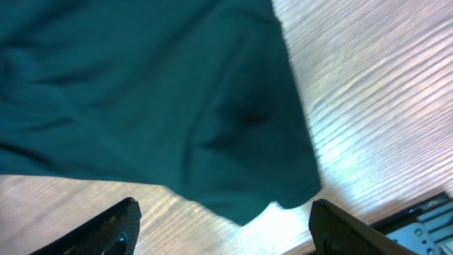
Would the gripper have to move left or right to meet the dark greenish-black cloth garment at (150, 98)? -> Left.
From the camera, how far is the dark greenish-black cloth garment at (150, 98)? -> 29.3 cm.
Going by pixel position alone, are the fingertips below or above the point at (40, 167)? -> Below.
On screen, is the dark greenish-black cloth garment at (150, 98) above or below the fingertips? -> Above.
